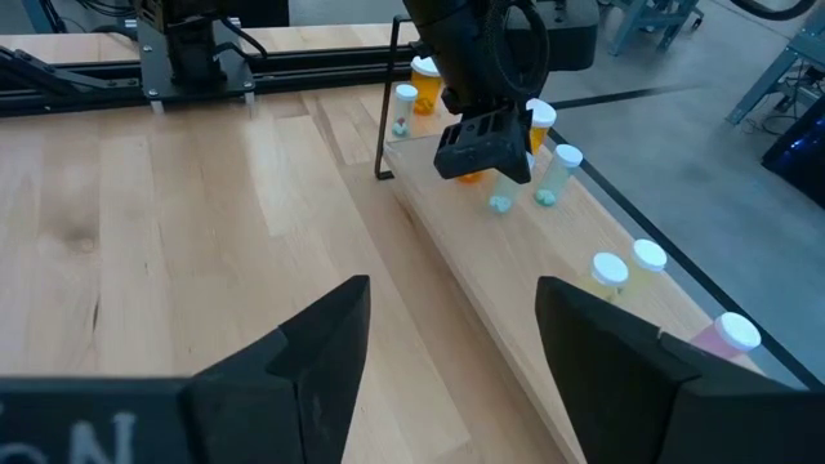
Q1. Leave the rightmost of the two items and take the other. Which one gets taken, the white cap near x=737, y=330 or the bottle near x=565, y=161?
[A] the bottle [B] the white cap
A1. A

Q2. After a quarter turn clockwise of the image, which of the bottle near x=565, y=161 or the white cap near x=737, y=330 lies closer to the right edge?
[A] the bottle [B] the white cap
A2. A

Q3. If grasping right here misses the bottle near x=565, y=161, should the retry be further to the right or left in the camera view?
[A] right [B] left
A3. A

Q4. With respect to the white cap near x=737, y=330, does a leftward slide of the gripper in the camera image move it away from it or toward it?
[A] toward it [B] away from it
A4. B

